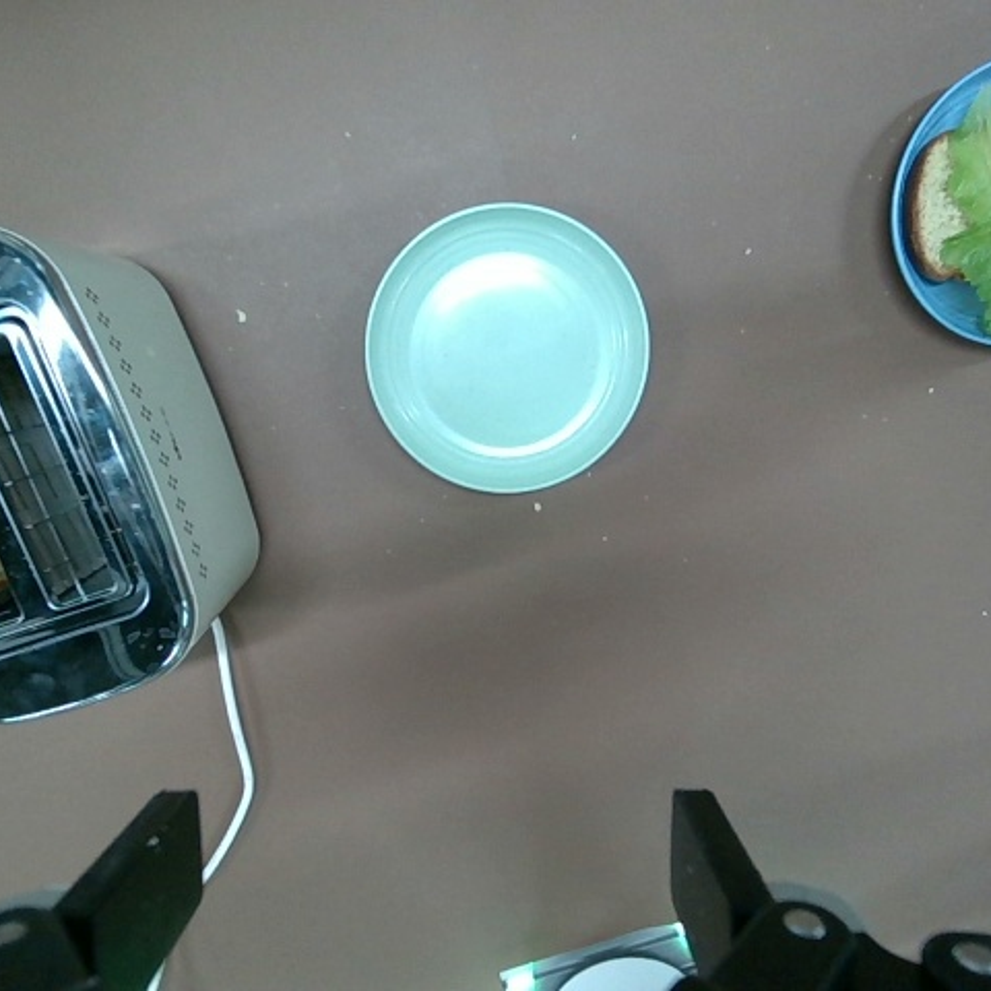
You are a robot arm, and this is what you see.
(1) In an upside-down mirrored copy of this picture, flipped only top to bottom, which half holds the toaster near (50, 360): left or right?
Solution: Left
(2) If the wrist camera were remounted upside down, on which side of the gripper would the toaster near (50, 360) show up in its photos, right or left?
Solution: Right
